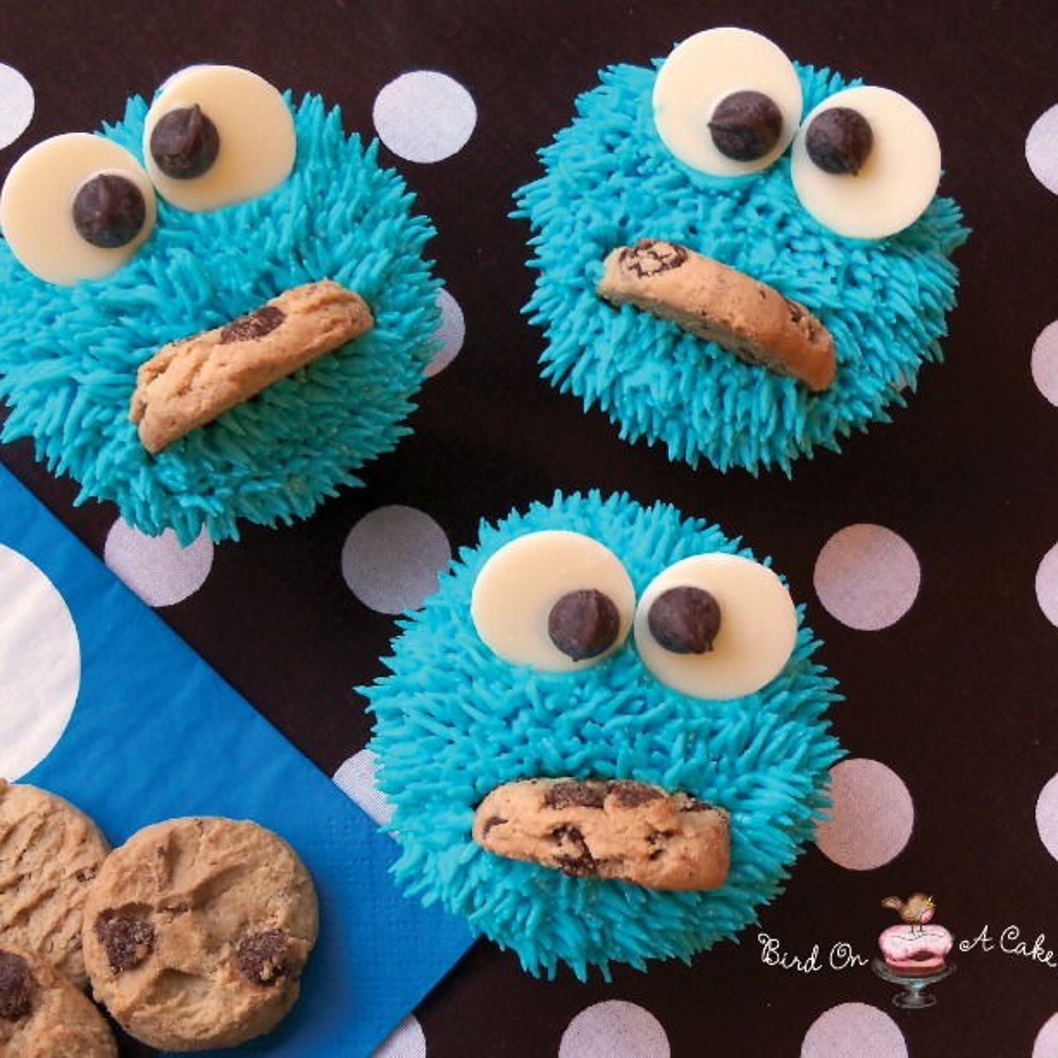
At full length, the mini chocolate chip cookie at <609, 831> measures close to 40 mm.
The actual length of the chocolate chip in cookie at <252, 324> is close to 11 mm.
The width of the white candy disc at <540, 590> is 26 mm.
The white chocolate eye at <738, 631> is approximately 26 mm in width.
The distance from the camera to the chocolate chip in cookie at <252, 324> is 321 mm.
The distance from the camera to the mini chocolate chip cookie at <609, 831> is 307 mm.
